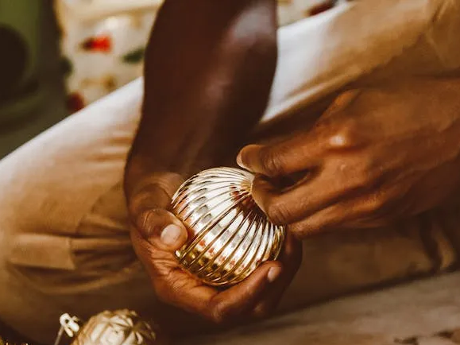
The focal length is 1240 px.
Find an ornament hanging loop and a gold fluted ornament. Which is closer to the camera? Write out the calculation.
Ornament hanging loop: pixel (67, 329), depth ~ 93.3 cm
Gold fluted ornament: pixel (224, 226), depth ~ 81.1 cm
Depths: 81.1 < 93.3
Closer: gold fluted ornament
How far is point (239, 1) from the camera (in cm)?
105.6
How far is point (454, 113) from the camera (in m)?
0.780
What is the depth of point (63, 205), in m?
1.109
